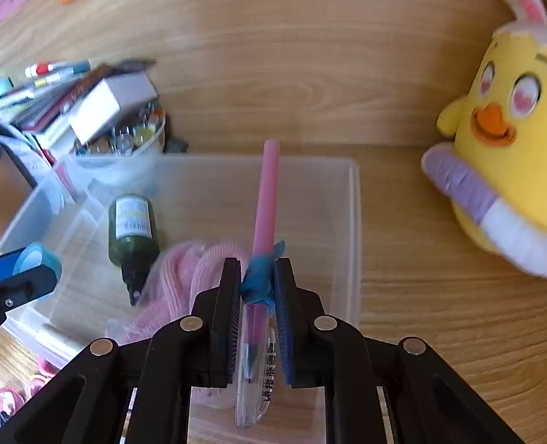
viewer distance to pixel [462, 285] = 18.6 centimeters
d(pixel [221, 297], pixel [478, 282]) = 20.3 centimeters
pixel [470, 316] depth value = 16.9 centimeters
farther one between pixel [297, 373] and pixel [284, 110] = pixel [284, 110]
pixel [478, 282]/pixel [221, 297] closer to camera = pixel [221, 297]
